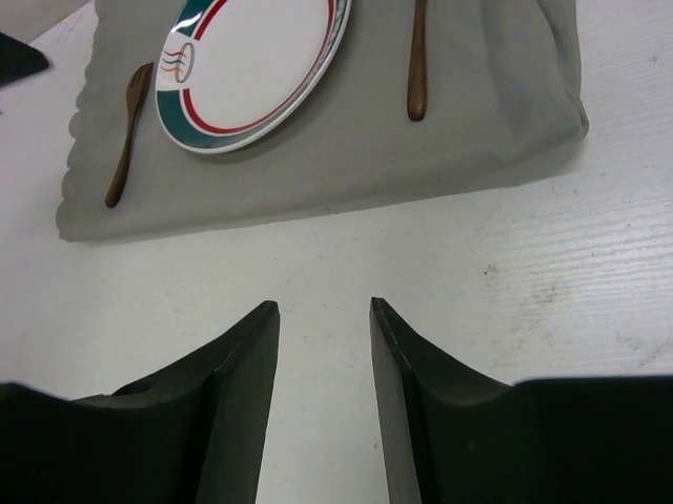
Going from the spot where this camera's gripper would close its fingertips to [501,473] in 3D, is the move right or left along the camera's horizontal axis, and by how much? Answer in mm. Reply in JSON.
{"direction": "right", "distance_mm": 20}

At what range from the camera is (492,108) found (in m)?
0.22

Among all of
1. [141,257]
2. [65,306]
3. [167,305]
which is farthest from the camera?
[65,306]

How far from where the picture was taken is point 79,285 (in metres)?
0.42

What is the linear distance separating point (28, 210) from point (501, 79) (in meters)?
0.55

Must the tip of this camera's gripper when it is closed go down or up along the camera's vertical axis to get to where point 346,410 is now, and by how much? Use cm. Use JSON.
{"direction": "down", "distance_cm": 7.3}

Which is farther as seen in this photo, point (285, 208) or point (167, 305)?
point (167, 305)

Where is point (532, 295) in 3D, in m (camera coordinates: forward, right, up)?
(0.212, 0.100, -0.021)

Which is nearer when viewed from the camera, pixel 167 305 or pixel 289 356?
pixel 289 356

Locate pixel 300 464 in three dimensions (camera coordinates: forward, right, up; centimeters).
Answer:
(25.5, -2.4, -12.9)

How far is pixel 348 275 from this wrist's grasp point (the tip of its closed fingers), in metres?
0.12

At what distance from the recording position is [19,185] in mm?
537

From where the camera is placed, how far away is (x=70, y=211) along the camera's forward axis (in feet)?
1.33

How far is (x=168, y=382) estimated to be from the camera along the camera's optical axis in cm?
7.7

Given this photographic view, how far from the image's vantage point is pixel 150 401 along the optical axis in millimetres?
62

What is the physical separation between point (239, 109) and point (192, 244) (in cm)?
11.6

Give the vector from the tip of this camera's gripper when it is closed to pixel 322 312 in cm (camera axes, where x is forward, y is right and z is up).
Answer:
(12.2, -0.5, -1.8)

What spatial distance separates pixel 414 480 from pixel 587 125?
199 millimetres

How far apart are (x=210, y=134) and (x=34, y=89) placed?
17.19 inches

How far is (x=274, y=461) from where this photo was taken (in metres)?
0.26

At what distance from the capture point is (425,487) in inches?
2.56

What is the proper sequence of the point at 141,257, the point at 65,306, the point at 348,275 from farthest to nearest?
1. the point at 65,306
2. the point at 141,257
3. the point at 348,275

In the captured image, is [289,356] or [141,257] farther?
[141,257]

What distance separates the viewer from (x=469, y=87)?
232mm

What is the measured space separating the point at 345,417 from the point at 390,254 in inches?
3.99

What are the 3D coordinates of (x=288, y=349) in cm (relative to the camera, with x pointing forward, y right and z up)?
(27.7, -3.3, -6.3)

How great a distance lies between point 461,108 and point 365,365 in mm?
159
